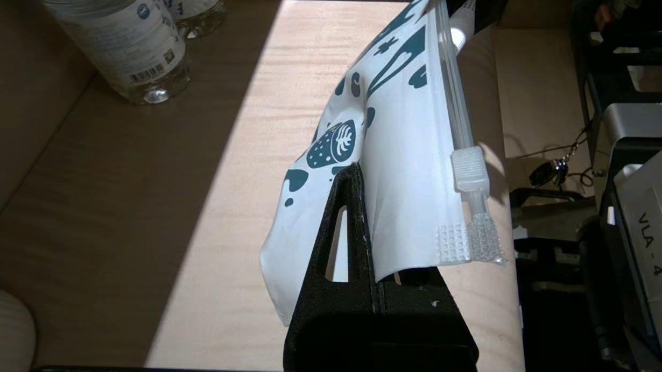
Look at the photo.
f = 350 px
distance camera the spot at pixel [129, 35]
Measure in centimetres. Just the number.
24.0
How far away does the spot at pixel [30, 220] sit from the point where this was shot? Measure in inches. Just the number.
9.7
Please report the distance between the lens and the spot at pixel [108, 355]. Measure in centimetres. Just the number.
19.6
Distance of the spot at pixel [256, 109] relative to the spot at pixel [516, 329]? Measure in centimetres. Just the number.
23.5
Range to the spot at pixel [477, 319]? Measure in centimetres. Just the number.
19.4
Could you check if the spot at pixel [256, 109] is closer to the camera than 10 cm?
nope
